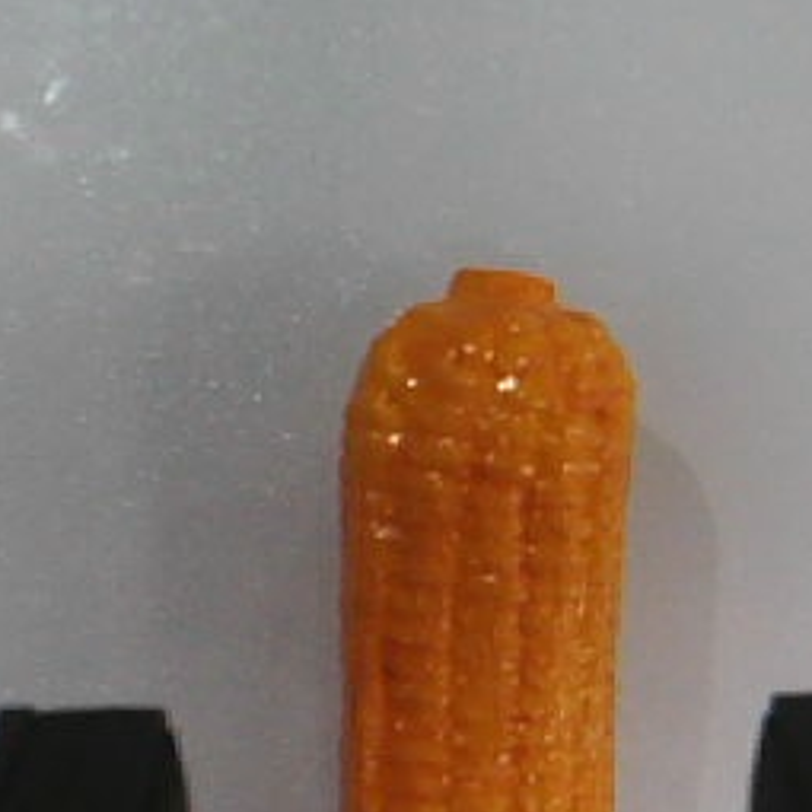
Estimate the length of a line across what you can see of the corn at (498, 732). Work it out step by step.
True size ~ 3.9 cm
Opposite edges: (348, 732), (612, 732)
Apparent size = 612 - 348 = 264 px
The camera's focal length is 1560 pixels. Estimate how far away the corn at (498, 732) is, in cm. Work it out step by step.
Depth = focal length * true size / apparent size = 1560 * 3.9 / 264 = 23.0 cm
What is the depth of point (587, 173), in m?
0.278
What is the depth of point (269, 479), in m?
0.274
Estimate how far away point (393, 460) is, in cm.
23.1
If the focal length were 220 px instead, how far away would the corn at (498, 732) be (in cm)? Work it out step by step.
Depth = focal length * true size / apparent size = 220 * 3.9 / 264 = 3.2 cm
